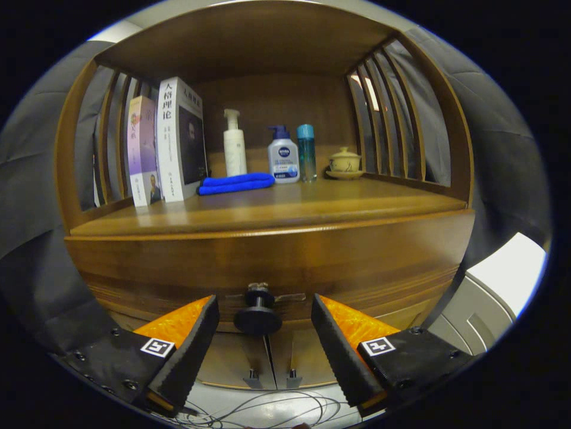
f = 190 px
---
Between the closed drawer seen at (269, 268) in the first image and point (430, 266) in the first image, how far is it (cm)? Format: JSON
{"value_cm": 19.1}
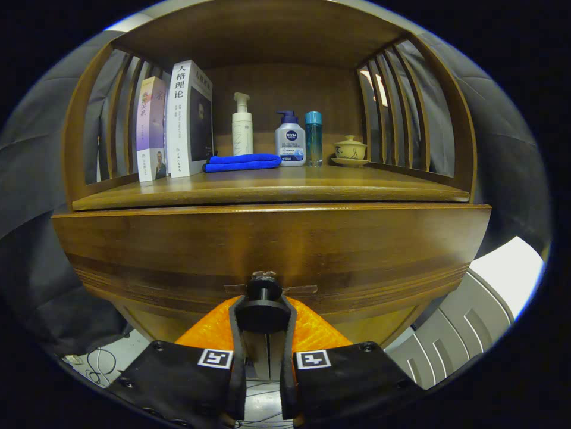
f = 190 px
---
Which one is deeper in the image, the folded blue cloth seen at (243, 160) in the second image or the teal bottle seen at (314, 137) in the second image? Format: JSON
{"value": "teal bottle"}
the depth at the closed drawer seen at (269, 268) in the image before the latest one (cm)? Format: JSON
{"value_cm": 15.6}
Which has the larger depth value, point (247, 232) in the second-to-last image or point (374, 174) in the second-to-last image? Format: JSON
{"value": "point (374, 174) in the second-to-last image"}
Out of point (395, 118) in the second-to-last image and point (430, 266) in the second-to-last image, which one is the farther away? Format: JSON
{"value": "point (395, 118) in the second-to-last image"}
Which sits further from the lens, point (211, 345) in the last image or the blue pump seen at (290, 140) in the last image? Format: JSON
{"value": "blue pump seen at (290, 140) in the last image"}
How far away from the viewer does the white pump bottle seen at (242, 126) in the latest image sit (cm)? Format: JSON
{"value_cm": 36.0}
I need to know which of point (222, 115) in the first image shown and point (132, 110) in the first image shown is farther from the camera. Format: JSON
{"value": "point (222, 115) in the first image shown"}
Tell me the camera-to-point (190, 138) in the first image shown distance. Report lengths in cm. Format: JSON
{"value_cm": 31.9}
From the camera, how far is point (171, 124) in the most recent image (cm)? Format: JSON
{"value_cm": 25.0}
